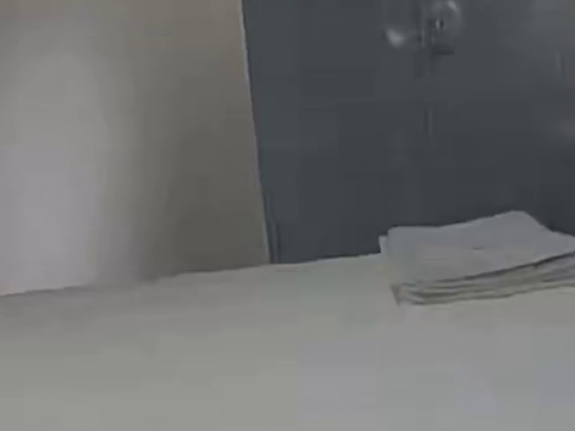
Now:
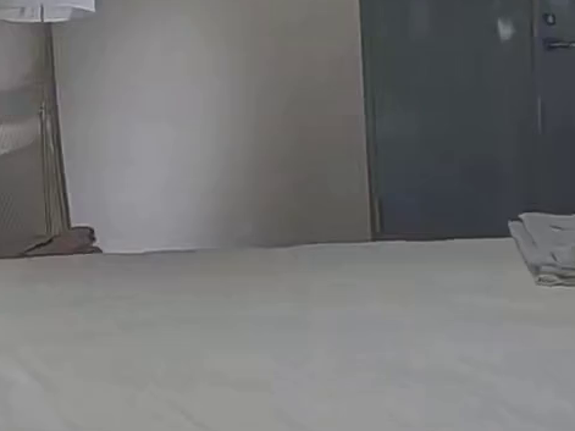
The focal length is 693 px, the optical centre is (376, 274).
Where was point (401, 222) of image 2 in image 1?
[293, 241]
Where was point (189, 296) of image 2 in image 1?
[50, 338]
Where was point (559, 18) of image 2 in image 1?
[447, 24]
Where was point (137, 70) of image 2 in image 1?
[26, 101]
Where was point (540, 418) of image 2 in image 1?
out of view
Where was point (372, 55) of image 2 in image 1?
[260, 72]
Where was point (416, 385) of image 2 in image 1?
[251, 424]
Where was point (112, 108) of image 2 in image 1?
[4, 141]
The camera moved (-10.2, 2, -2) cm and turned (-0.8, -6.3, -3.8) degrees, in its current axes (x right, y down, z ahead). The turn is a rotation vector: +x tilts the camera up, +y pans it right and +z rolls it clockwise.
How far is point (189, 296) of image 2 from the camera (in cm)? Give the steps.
In image 1: (50, 338)
Lens distortion: too large to triangulate
Estimated depth ≈ 105.2 cm
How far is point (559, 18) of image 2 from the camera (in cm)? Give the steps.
In image 1: (447, 24)
Lens distortion: too large to triangulate
Estimated depth ≈ 270.7 cm
